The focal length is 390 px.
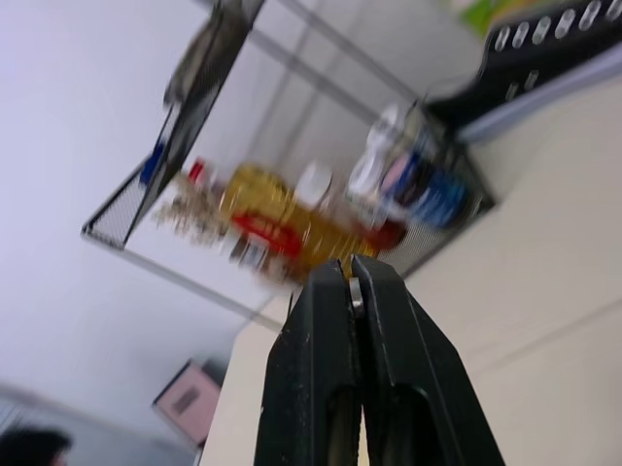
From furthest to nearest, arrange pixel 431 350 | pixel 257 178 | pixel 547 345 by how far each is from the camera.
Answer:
pixel 257 178
pixel 547 345
pixel 431 350

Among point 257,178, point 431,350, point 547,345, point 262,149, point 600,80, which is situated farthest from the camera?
point 262,149

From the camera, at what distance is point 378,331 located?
68 mm

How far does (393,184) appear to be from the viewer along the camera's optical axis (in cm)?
38.3

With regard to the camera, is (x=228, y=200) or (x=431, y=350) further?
(x=228, y=200)

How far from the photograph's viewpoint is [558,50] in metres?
0.32

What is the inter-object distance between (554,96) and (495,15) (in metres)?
0.11

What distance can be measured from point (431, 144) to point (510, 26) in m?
0.14

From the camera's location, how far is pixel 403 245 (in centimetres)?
47.4

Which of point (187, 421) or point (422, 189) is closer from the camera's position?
point (422, 189)

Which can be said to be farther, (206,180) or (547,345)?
(206,180)

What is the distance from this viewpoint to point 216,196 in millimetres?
503

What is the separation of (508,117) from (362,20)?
0.23 metres

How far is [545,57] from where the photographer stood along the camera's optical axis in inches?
13.04

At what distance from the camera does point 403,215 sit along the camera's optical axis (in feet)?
1.41

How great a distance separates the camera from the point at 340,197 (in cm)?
46.0

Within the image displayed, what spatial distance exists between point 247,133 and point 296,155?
0.284ft

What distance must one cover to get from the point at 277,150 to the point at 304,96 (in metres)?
0.10

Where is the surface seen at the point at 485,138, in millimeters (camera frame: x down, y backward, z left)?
(-107, -434, -204)

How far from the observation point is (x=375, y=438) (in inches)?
2.55

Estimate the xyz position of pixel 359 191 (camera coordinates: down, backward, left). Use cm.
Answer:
(-4.7, -44.5, -6.1)

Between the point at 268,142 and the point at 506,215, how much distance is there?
0.39 m

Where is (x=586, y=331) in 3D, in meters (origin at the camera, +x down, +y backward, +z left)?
(0.062, -0.237, -0.175)
